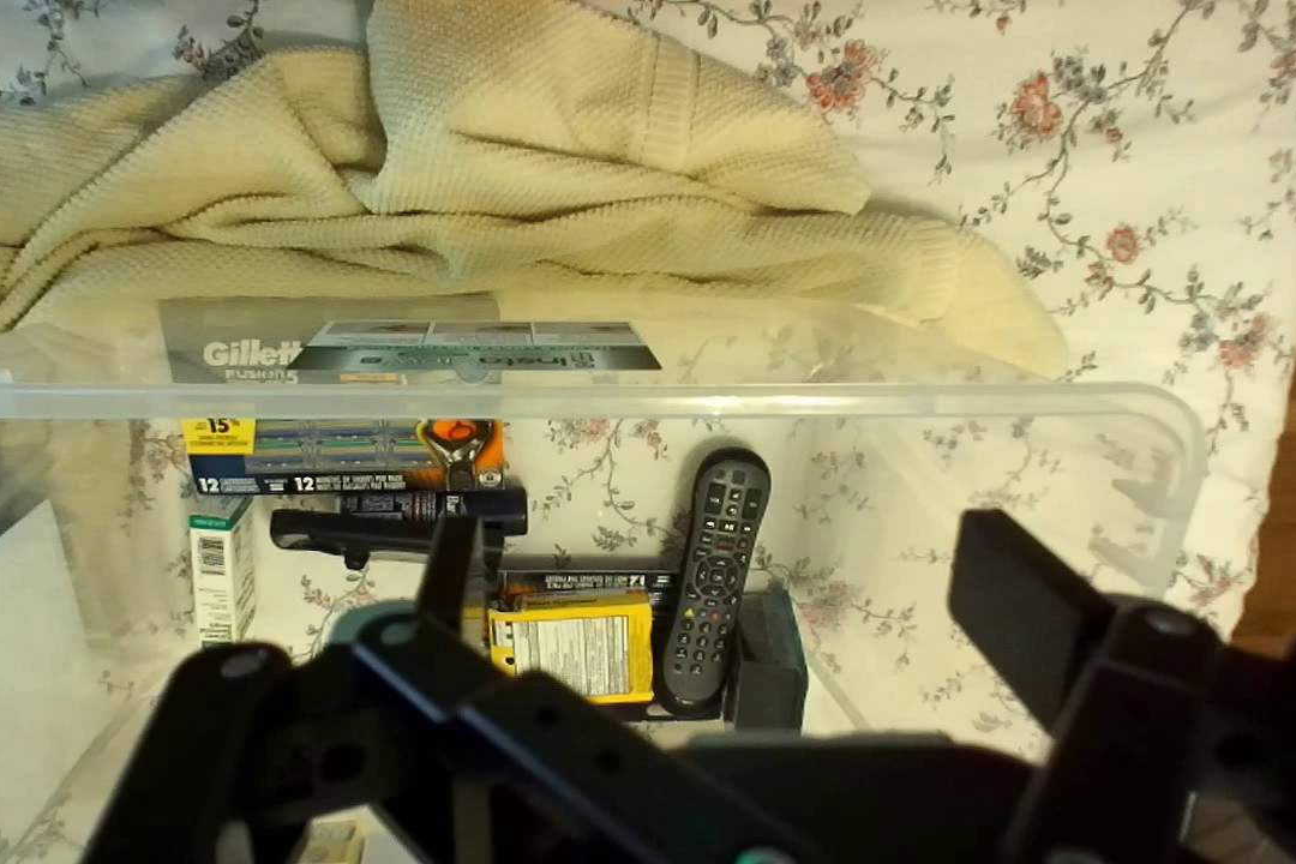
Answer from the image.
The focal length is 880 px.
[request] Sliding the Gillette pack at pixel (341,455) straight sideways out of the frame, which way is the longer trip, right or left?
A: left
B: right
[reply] B
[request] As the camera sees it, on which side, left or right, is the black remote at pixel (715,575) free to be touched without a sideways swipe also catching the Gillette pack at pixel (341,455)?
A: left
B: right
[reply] B
